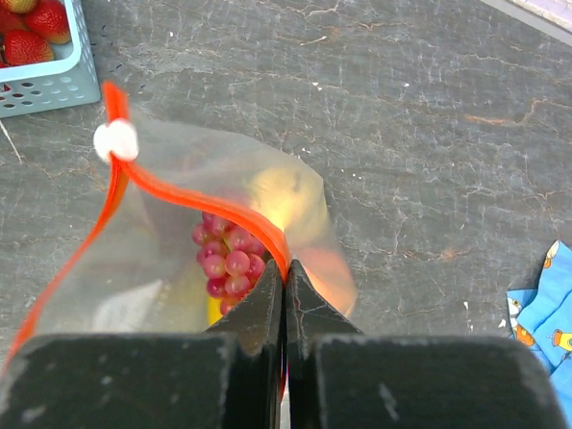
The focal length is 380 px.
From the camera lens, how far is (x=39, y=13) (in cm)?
34.1

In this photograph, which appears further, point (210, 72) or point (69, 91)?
point (210, 72)

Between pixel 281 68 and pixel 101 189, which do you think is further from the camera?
pixel 281 68

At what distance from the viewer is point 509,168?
0.44 meters

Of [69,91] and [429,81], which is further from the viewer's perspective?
[429,81]

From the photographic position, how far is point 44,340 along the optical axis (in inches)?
1.35

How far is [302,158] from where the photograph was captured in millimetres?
400

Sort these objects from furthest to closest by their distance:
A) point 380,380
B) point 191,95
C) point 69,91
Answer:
point 191,95
point 69,91
point 380,380

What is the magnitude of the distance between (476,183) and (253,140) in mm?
260

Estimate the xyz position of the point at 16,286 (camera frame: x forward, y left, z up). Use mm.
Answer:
(331, 239, -64)

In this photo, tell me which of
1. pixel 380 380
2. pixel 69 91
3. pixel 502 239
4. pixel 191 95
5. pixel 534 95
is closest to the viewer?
pixel 380 380

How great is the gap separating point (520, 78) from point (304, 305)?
0.51 meters

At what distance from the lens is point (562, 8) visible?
0.49 m

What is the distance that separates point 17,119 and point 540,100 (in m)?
0.59

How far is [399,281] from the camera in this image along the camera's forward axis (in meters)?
0.39

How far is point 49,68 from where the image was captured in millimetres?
288

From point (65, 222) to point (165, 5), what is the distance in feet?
0.82

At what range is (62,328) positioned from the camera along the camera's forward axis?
12.94 inches

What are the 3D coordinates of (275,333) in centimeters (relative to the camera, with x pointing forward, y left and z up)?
(8.1, 0.2, -2.6)

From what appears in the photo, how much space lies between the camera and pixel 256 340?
74 millimetres

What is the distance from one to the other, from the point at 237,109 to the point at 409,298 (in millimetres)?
268

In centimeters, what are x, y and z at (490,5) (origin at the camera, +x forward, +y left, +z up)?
(48.4, -26.6, 27.1)

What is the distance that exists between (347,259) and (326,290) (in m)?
0.04
